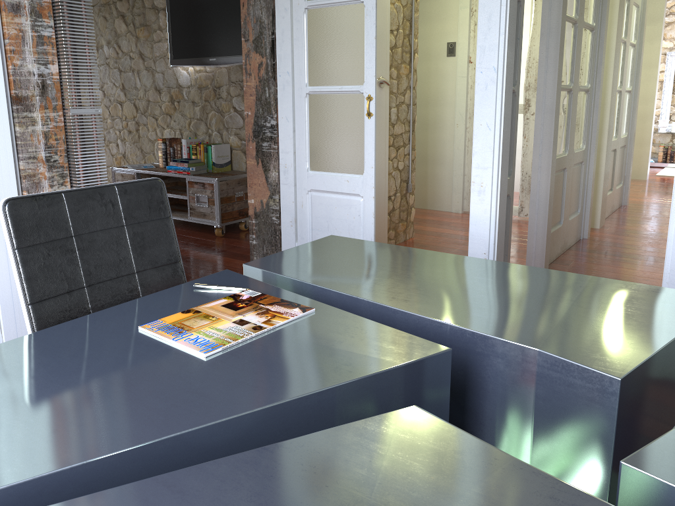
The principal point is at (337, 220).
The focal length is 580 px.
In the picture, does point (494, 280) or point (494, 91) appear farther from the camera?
point (494, 91)

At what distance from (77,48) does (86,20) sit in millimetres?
95

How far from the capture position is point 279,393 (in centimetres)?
94

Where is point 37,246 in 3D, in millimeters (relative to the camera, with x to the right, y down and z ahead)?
(-665, 57, 1293)

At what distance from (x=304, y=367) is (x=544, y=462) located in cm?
51

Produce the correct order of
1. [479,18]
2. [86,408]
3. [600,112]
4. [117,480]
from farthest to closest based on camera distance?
[600,112], [479,18], [86,408], [117,480]

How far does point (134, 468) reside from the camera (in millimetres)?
804

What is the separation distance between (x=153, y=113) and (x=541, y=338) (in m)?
5.29

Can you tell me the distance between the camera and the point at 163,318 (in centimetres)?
125

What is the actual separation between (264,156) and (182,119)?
2458 millimetres

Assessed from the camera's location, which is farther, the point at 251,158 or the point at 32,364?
the point at 251,158

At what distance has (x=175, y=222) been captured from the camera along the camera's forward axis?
214 inches

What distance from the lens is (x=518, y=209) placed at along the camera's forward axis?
548cm

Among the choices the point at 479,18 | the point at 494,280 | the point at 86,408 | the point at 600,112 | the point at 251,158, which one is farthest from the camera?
the point at 600,112

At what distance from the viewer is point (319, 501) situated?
2.26 feet

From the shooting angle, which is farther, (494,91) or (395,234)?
(395,234)

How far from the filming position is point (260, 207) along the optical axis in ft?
11.4

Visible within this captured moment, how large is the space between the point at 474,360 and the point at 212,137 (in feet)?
14.8

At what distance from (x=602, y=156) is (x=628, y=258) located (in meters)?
1.17

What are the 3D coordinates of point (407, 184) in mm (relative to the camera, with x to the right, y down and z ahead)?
(555, -281, 4614)

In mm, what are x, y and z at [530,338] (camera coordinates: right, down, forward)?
(379, 233, 1146)

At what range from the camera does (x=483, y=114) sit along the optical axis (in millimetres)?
2559

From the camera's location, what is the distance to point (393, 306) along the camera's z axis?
1.33 m
